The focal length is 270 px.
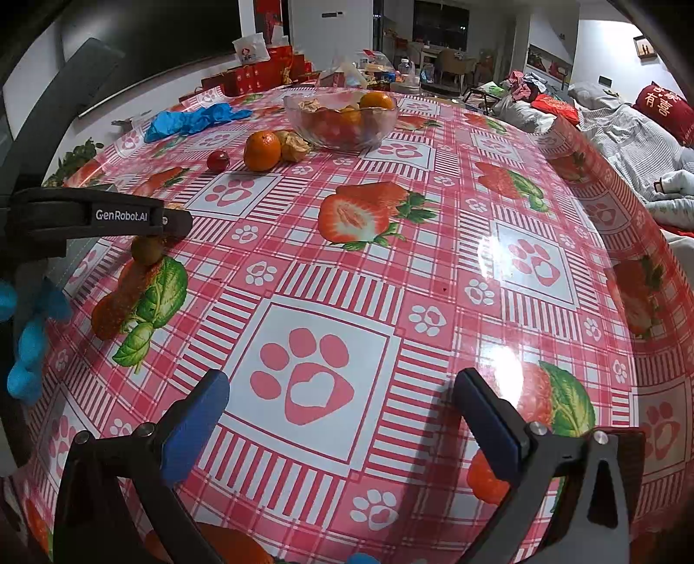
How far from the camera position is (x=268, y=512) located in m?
0.078

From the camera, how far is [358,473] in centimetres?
8.9

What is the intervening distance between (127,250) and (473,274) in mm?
265

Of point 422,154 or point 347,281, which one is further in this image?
point 422,154

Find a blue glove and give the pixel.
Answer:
(26, 347)

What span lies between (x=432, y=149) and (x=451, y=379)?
0.257m

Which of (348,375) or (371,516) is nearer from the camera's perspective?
(371,516)

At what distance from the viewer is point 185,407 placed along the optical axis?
7.5 centimetres

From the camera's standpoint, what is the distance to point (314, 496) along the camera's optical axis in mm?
84

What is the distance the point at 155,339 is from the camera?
12.4 cm

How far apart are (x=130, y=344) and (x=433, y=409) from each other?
169 mm

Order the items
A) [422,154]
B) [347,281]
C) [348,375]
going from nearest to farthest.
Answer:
[348,375], [347,281], [422,154]

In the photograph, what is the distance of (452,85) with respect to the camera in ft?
9.868

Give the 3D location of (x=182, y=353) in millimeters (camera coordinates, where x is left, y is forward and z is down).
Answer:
(82, 120, 30)

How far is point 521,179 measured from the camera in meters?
0.230

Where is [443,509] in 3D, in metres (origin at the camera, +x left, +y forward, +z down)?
(-0.043, 0.077, 0.087)

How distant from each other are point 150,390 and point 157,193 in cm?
22.1

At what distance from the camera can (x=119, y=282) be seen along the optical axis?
5.93 inches
